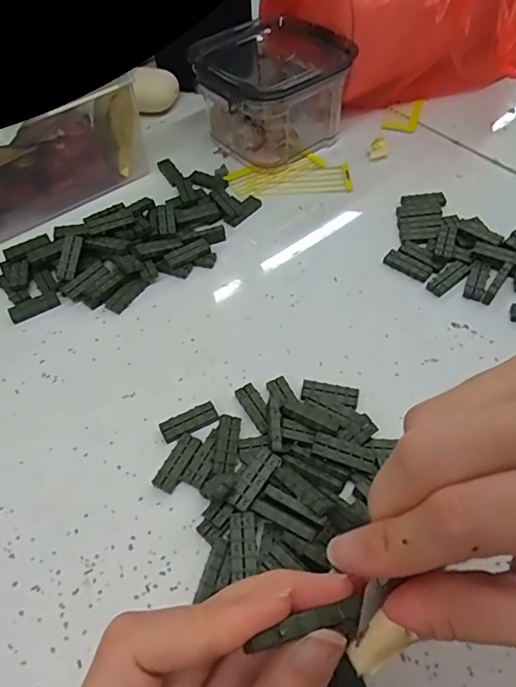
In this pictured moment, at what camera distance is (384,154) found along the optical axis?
0.43 m

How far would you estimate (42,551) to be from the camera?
25.0 cm

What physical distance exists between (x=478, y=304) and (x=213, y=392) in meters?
0.18

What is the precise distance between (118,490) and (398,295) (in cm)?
21.1

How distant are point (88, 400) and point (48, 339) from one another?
57mm

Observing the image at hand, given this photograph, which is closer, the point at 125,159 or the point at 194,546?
the point at 194,546

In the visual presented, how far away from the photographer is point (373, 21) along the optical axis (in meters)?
0.40

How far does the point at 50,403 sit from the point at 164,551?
0.374 feet

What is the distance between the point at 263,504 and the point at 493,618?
0.414 feet

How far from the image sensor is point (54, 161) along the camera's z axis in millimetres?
392

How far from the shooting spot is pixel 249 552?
0.749ft

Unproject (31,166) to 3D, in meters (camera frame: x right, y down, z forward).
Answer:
(-0.172, -0.135, 0.387)

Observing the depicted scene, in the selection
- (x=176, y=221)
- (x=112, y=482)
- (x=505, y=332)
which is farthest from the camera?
(x=176, y=221)

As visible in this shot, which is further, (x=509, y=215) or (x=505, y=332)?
(x=509, y=215)

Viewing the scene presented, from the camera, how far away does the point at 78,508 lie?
10.29 inches

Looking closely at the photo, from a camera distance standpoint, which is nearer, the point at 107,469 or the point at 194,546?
the point at 194,546

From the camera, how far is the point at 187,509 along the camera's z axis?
0.26m

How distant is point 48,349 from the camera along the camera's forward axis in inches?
12.72

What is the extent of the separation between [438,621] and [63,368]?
0.837ft

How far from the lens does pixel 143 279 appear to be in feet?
1.13

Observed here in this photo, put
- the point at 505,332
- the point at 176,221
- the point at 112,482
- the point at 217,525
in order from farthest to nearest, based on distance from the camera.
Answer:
the point at 176,221 > the point at 505,332 > the point at 112,482 > the point at 217,525

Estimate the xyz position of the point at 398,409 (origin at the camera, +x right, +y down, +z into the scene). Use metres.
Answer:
(0.079, 0.037, 0.287)

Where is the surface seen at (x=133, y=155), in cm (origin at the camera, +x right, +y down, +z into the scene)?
(-10.3, -15.5, 42.1)
